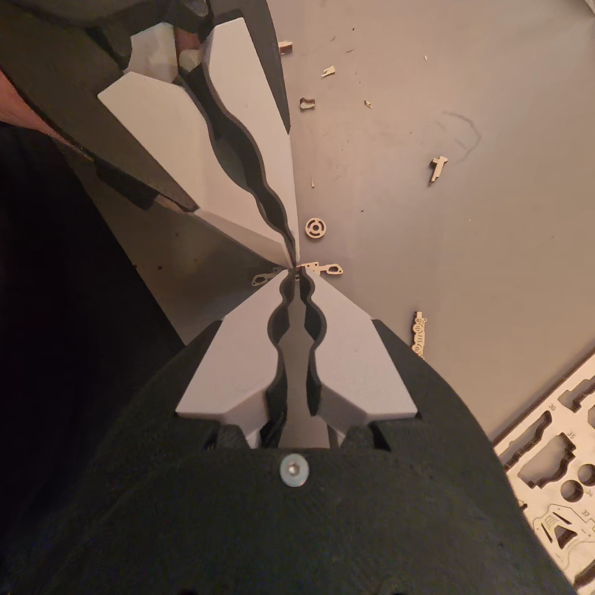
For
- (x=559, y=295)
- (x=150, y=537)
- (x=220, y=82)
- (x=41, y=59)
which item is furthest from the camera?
(x=559, y=295)

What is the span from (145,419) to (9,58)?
9.6 centimetres

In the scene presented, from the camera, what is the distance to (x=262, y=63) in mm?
101

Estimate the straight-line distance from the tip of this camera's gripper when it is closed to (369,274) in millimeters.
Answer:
45

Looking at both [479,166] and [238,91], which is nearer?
[238,91]

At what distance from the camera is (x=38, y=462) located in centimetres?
15.8

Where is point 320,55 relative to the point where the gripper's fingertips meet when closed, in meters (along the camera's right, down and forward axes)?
(0.015, -0.145, 0.012)

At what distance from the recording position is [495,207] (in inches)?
6.13

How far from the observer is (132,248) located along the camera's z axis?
0.163 m

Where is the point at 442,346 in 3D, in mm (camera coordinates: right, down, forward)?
(89, 30, 153)

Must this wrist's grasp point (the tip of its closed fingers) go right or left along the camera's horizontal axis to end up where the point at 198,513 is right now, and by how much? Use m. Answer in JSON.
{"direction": "left", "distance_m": 0.018}

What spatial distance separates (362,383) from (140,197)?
12.2 centimetres

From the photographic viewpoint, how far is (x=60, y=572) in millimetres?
39

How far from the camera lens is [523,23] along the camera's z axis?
16.0 centimetres

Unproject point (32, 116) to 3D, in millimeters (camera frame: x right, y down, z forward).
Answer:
(-99, -68, 93)

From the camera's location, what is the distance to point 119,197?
0.540 feet

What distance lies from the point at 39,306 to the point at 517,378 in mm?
302

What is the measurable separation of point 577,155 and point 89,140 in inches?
9.94

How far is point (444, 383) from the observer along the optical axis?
2.83 inches

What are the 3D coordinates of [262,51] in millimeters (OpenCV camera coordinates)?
(-14, -98, 100)

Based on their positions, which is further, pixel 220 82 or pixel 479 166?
pixel 479 166

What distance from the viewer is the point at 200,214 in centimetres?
10.1

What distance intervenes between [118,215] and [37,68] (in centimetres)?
11.0

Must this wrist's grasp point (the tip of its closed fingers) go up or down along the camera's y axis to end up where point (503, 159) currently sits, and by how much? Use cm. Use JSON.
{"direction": "up", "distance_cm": 7.2}

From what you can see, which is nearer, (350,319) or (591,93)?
(350,319)

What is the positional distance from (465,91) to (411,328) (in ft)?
0.510

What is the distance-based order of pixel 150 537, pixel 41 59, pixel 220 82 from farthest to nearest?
1. pixel 220 82
2. pixel 41 59
3. pixel 150 537
